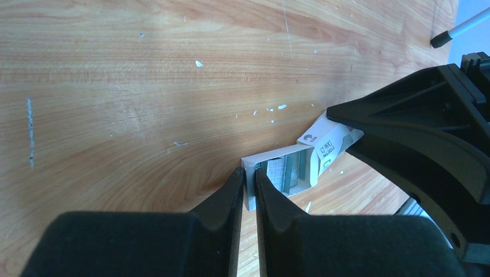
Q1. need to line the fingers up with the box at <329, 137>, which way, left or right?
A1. right

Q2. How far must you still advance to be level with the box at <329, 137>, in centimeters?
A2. 3.8 cm

